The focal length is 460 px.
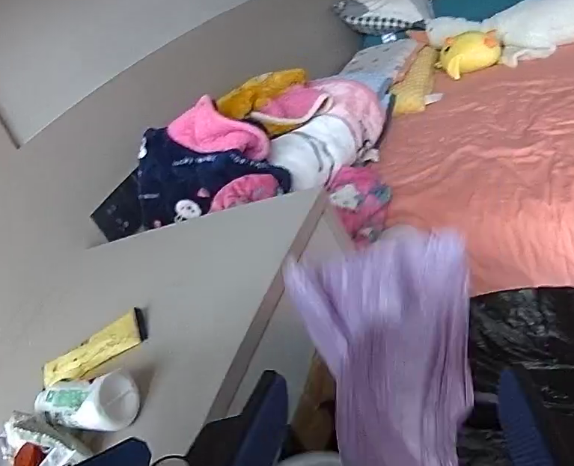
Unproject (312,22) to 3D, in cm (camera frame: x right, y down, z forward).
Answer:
(6.1, -76.8, 156.5)

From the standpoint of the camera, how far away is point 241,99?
2.947 feet

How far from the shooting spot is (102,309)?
1.751 feet

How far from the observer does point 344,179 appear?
0.90 metres

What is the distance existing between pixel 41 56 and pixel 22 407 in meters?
0.59

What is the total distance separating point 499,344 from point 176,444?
28.1 centimetres

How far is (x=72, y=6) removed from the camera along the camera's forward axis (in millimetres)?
771

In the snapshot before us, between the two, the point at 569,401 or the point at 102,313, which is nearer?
the point at 569,401

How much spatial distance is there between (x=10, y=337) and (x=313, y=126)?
27.45 inches

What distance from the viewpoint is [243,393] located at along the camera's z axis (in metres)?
0.34

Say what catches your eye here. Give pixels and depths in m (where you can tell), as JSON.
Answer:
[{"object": "bin", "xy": [551, 314], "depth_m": 0.334}, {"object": "blurred purple bag", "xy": [401, 404]}]

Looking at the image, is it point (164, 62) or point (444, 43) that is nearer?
point (164, 62)

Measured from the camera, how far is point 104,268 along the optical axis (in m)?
0.64

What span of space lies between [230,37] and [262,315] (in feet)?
3.34

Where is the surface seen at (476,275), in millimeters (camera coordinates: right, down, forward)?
(352, 79, 807)

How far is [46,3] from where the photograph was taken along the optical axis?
0.72m

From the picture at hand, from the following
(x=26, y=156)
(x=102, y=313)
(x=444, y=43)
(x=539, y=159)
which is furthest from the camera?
(x=444, y=43)

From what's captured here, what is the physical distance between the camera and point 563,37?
3.897 feet
